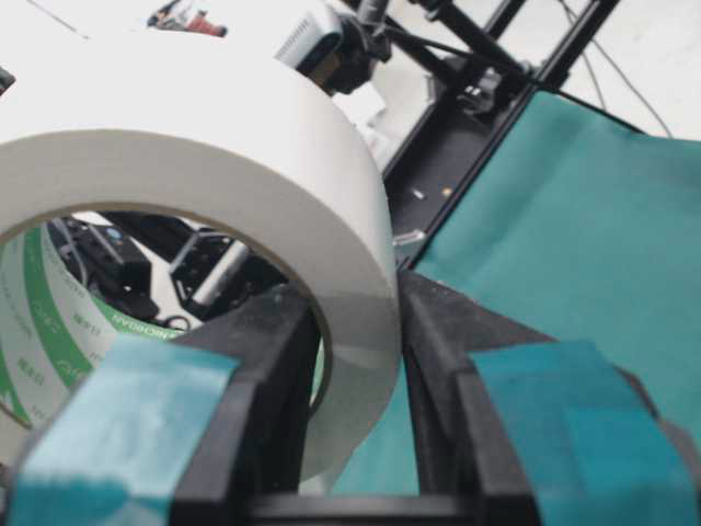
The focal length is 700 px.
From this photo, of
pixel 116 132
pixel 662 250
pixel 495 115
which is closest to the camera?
pixel 116 132

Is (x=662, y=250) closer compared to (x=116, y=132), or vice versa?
(x=116, y=132)

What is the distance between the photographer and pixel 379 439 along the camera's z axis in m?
0.593

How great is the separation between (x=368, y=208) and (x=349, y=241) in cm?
1.5

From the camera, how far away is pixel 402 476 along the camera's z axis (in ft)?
1.798

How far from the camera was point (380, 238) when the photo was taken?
135 millimetres

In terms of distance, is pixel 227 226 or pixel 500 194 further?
pixel 500 194

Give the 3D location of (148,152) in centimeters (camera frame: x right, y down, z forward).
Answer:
(-2.9, -1.6, 10.7)

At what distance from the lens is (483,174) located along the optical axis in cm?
62.9

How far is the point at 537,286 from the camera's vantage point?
1.756 ft

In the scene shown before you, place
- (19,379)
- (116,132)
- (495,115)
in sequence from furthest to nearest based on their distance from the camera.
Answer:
(495,115) > (19,379) > (116,132)

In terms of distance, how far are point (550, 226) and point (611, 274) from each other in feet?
0.268

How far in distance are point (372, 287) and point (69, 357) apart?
8.3 centimetres

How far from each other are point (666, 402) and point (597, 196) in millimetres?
184

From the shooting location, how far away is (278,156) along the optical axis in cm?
11.4

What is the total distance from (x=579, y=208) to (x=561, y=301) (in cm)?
7.9

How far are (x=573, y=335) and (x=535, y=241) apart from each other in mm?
102

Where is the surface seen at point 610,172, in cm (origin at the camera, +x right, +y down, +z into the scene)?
(20.7, -6.5, 52.6)

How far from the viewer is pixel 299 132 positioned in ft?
0.411

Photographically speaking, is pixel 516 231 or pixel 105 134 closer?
pixel 105 134

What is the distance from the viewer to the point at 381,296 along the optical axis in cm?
13.1

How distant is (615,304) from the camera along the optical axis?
1.534 feet

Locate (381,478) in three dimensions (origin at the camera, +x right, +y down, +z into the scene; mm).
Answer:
(36, 179, 567)
